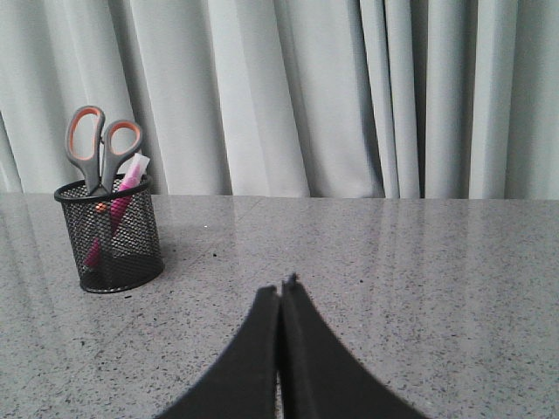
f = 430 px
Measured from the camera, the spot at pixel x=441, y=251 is 0.443 meters away.
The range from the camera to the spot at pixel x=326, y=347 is 0.081 meters.
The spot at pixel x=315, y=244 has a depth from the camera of 0.487 meters.
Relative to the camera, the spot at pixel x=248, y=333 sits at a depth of 0.087 meters.
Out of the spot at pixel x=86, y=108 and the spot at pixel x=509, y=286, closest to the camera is the spot at pixel x=509, y=286.
